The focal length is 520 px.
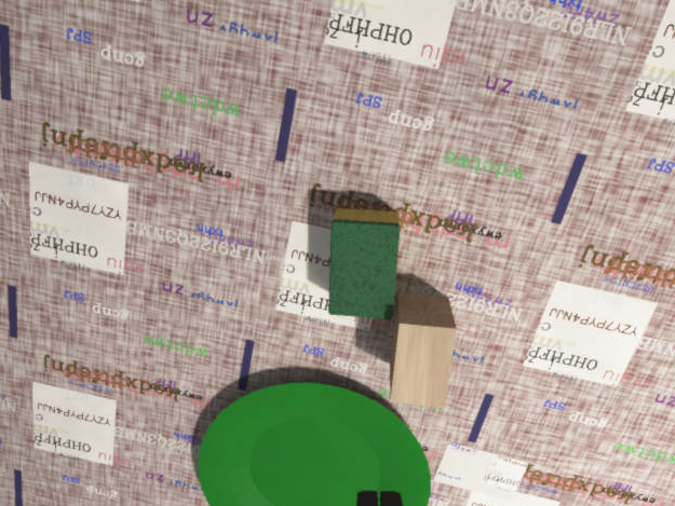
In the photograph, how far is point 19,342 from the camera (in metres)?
0.54

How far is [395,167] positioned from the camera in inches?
17.24

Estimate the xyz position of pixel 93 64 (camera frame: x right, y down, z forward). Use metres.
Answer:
(-0.203, -0.157, 0.429)

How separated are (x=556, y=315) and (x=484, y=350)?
7.3 cm

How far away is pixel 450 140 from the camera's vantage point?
426 mm

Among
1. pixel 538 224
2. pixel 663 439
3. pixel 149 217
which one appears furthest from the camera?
pixel 663 439

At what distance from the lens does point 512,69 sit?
1.321 ft

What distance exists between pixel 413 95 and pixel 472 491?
417 mm

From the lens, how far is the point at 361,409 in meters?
0.51

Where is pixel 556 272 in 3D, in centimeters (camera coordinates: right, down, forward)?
(19.5, 1.7, 45.9)

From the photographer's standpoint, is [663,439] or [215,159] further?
[663,439]

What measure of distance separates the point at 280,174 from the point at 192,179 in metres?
0.08

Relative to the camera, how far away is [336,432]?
53.8 cm

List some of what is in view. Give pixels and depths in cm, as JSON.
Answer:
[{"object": "sponge", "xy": [363, 263], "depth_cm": 42.9}, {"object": "card", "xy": [480, 470], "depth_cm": 54.4}, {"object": "block", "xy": [421, 350], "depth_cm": 43.1}, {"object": "plate", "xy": [309, 452], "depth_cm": 55.1}]

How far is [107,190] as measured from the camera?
0.47 meters

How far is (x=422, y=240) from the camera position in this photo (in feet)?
1.51

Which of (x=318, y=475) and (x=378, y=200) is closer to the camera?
(x=378, y=200)

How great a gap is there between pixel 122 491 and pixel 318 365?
0.971 ft
